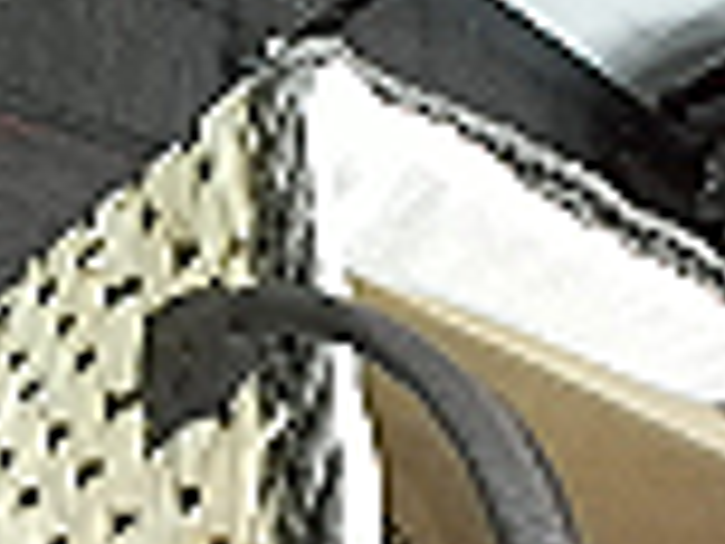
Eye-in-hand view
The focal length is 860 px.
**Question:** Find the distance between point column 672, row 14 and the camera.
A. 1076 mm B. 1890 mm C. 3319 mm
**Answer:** B

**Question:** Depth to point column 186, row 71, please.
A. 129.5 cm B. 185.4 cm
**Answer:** A

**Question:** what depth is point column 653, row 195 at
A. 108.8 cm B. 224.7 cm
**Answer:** B

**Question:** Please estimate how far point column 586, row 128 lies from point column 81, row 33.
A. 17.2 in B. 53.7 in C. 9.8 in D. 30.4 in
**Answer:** B

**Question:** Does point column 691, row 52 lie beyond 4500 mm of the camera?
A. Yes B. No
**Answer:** B

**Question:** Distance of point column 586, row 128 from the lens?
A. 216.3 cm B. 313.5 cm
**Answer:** A

